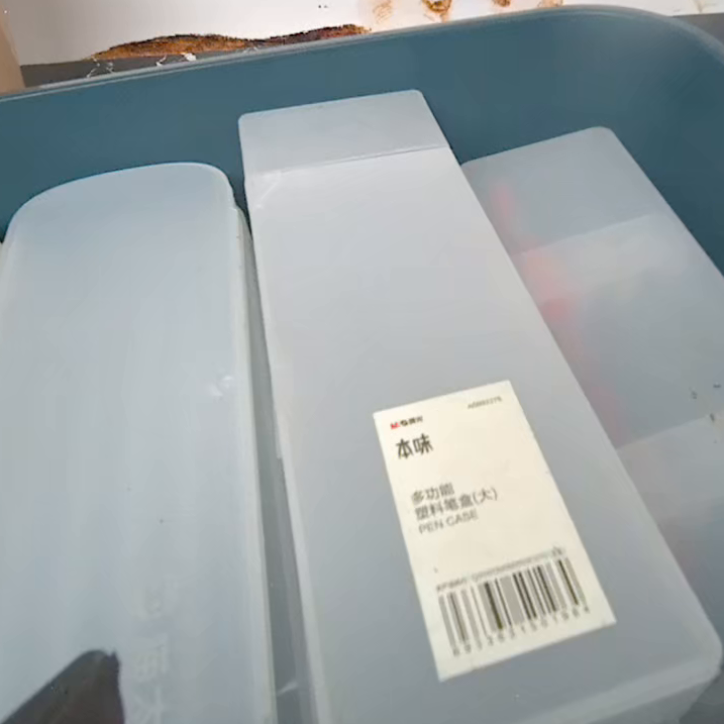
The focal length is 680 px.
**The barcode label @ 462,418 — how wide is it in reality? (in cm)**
3.2cm

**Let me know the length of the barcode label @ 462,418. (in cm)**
5.4cm

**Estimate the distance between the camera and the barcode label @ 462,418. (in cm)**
15.1cm

